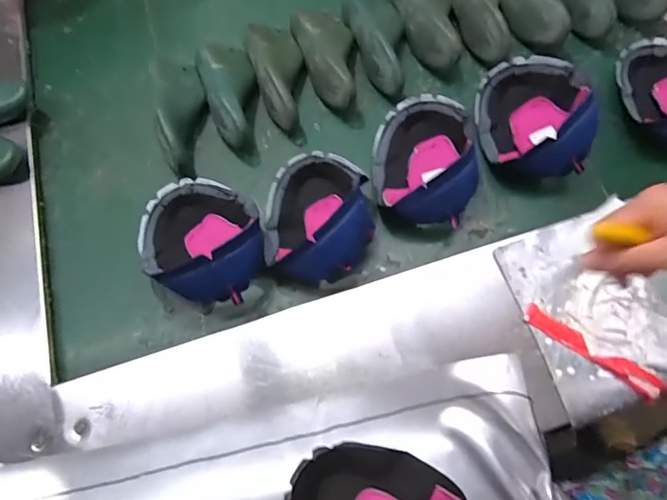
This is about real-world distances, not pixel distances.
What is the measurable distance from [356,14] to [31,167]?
1.889 feet

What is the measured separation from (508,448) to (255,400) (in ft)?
1.004

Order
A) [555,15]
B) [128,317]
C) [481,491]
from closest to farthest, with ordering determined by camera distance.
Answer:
[481,491] < [128,317] < [555,15]

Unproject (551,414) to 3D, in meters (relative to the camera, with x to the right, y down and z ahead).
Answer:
(0.266, 0.200, 0.564)

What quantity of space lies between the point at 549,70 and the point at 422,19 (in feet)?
0.712

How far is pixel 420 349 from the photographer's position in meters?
0.599

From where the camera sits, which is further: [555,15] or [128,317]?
[555,15]

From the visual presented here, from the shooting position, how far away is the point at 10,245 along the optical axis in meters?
0.681

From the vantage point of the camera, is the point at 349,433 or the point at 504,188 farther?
the point at 504,188

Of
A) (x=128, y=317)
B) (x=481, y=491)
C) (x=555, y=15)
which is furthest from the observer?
(x=555, y=15)

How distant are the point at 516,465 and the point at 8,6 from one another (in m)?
1.090

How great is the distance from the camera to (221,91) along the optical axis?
0.714m

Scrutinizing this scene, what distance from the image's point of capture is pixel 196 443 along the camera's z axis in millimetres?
567

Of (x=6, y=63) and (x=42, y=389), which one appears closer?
(x=42, y=389)

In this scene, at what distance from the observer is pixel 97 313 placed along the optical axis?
677 mm

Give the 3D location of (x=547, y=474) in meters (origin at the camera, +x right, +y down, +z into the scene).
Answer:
(0.237, 0.248, 0.513)

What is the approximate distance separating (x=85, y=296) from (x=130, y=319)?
0.260 feet

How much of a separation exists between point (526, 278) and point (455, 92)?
13.53 inches

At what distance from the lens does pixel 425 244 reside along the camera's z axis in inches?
27.20

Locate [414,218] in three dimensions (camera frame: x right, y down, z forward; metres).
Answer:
(0.116, -0.045, 0.662)

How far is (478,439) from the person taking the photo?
545 mm

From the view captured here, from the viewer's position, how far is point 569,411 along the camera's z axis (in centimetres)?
56.6

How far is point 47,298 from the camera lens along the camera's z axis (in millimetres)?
663
